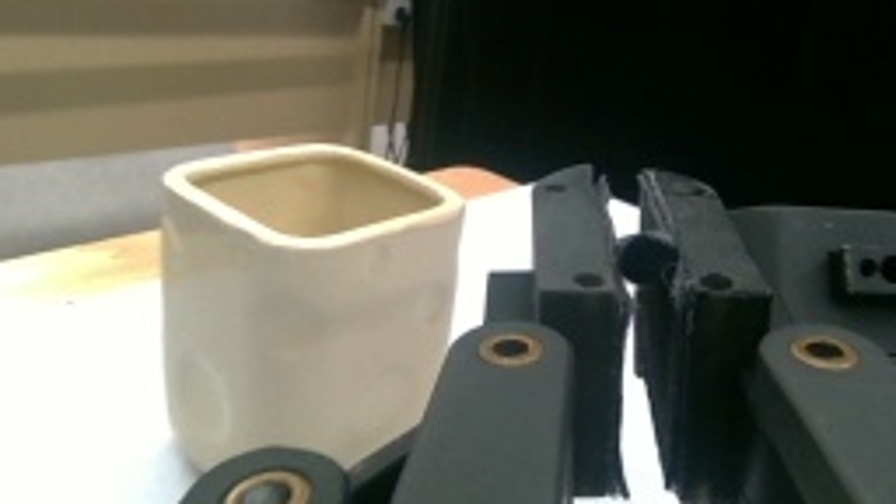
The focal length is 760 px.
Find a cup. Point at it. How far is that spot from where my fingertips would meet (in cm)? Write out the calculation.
Where the fingertips would meet: at (610, 241), depth ≈ 11.2 cm
Cup: at (260, 348), depth ≈ 22.7 cm
Forward = object depth - fingertip depth = 22.7 - 11.2 = 11.5 cm
Right of the fingertips ≈ -9.4 cm
Down from the fingertips ≈ 3.4 cm
Straight-line distance = √(forward² + right² + down²) = √(11.5² + (-9.4)² + 3.4²) = 15.2 cm
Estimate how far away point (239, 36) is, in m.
1.623
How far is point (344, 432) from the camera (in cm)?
25.0
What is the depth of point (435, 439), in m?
0.063
